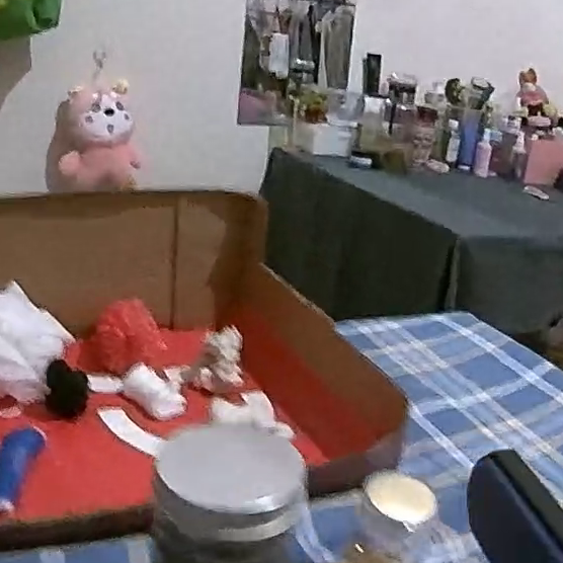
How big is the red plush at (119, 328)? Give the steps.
Actual size ≈ 5.5 cm
Opposite edges: (113, 303), (129, 369)
Size in pixels = √((129 − 113)² + (369 − 303)²) = 68 px
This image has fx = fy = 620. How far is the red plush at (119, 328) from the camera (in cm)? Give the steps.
Distance from the camera = focal length × actual size ÷ size in pixels = 620 × 5.5 ÷ 68 = 50.1 cm
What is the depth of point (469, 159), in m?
1.464
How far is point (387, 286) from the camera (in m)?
1.074
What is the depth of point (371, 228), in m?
1.112
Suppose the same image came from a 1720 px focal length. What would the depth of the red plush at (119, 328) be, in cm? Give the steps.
Distance from the camera = focal length × actual size ÷ size in pixels = 1720 × 5.5 ÷ 68 = 139.1 cm
